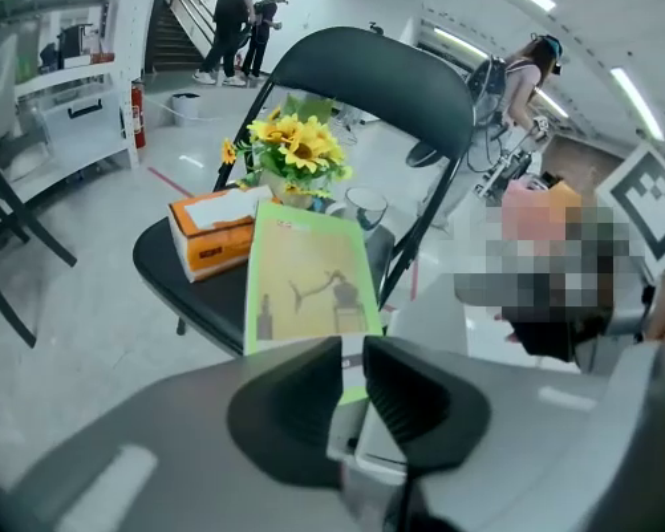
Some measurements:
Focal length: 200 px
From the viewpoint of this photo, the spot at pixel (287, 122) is 26.6 centimeters away.
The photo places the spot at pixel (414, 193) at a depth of 175.9 centimeters.
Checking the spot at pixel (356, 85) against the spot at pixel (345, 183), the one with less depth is the spot at pixel (356, 85).
